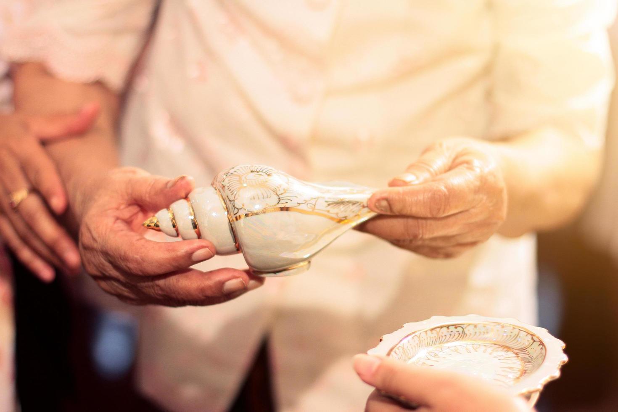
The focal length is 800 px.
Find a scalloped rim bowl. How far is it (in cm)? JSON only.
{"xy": [480, 349], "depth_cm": 54.4}
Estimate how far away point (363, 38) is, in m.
0.797
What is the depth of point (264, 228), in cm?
59.6
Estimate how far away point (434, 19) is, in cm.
78.9
